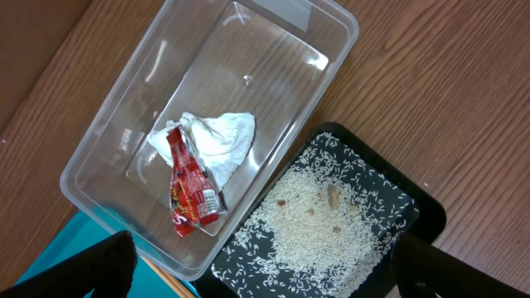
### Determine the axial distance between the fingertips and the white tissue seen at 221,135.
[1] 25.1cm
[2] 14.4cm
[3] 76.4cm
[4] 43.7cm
1

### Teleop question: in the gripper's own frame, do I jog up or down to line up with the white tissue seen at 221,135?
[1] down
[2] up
1

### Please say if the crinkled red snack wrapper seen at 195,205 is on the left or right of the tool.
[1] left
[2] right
1

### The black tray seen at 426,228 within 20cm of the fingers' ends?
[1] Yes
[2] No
2

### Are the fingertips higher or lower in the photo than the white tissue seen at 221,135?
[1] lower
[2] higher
1

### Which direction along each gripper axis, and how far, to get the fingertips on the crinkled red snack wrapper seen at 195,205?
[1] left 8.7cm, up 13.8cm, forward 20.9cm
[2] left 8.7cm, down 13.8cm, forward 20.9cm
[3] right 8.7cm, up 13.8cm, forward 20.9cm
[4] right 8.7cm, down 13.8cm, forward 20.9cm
2

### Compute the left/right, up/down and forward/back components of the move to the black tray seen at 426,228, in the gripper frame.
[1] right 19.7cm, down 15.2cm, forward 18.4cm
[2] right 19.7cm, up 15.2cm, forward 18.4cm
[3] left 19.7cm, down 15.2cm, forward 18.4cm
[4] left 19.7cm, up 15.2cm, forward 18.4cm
1

